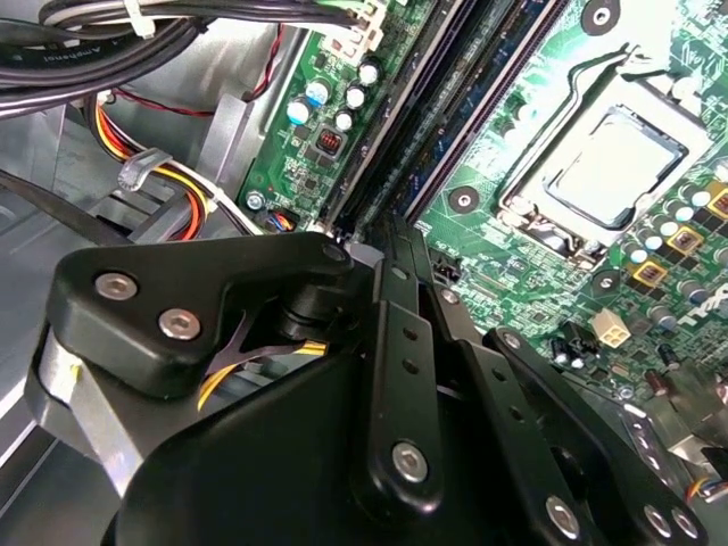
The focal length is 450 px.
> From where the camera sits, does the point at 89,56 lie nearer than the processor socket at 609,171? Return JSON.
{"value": true}
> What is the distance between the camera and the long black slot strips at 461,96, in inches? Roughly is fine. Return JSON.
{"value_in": 6}
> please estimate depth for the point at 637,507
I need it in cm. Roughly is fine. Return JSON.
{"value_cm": 8}
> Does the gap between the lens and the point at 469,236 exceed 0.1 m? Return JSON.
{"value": true}
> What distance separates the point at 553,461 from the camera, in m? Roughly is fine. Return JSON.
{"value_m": 0.08}
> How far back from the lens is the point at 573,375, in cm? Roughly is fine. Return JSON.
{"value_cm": 23}
